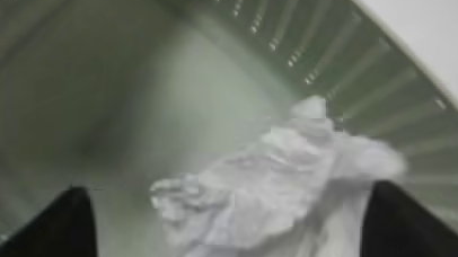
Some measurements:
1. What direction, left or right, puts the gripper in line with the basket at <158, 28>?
left
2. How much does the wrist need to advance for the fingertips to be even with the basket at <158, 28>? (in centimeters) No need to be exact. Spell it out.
seventeen centimetres
